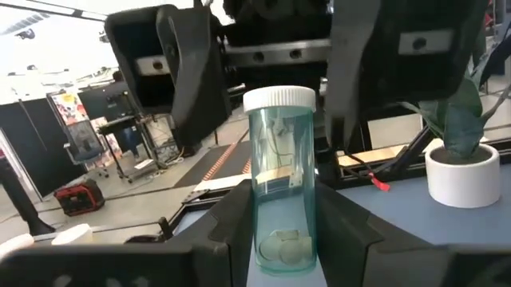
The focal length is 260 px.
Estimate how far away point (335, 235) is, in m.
0.074
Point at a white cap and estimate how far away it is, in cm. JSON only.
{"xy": [279, 96], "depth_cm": 8.8}
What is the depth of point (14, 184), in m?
2.836
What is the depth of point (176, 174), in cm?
358.7
